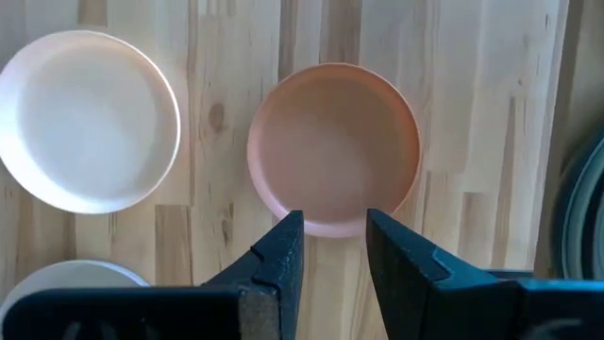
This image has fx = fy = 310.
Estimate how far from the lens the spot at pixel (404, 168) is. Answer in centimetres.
35 cm
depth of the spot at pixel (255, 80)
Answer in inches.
13 in
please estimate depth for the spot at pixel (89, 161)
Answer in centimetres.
33 cm
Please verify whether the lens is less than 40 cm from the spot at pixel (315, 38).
yes
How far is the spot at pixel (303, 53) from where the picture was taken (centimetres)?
34 cm
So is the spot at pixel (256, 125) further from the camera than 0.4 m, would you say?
no
